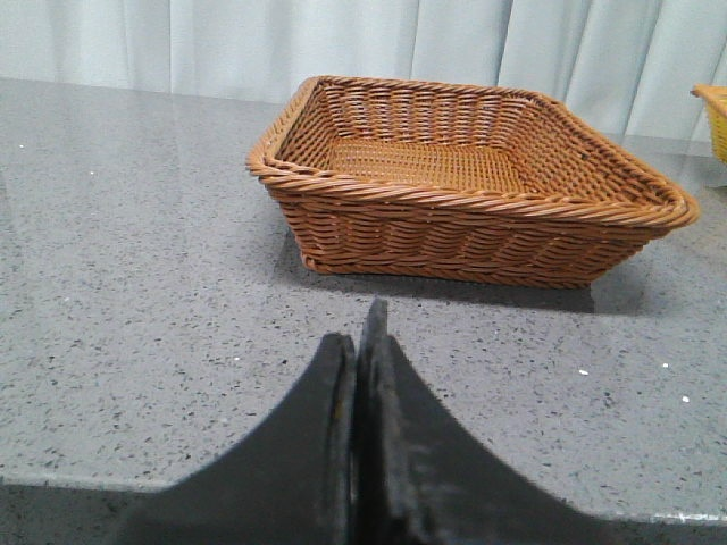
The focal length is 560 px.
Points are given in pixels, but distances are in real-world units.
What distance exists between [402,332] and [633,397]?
0.107m

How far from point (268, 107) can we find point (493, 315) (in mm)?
523

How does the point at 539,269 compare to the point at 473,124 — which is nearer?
the point at 539,269

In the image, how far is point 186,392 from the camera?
0.227 metres

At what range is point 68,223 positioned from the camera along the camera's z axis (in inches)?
14.20

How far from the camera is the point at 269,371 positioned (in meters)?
0.242

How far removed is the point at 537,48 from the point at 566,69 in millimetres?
53

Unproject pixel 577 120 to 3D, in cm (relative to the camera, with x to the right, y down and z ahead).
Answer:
(17.9, -10.6, 47.0)

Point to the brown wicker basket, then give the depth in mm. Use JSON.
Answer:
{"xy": [454, 217], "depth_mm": 280}

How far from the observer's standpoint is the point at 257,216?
39.8 cm

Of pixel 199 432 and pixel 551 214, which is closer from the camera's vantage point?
pixel 199 432

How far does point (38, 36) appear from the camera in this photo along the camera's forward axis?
722 mm

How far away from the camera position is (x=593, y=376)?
0.259m

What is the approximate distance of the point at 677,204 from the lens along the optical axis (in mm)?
292

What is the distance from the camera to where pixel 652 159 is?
25.74 inches

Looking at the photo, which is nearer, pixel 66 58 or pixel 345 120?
pixel 345 120

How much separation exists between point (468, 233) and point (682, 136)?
639 mm

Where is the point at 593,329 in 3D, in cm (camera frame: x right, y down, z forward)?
(12.1, 4.4, 29.7)
